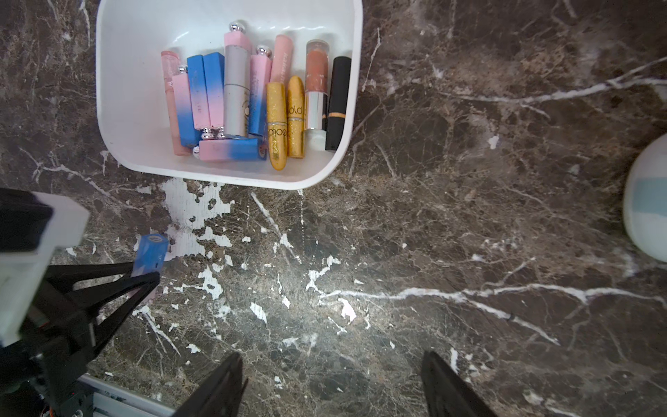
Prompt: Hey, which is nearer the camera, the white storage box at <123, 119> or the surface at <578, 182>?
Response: surface at <578, 182>

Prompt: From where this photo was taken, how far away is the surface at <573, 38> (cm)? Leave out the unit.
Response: 19.2

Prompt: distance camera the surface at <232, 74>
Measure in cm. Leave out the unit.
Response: 21.5

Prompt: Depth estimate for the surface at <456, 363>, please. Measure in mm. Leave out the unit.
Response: 235

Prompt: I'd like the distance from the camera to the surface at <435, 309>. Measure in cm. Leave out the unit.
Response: 23.5

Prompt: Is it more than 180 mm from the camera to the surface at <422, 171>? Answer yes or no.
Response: yes

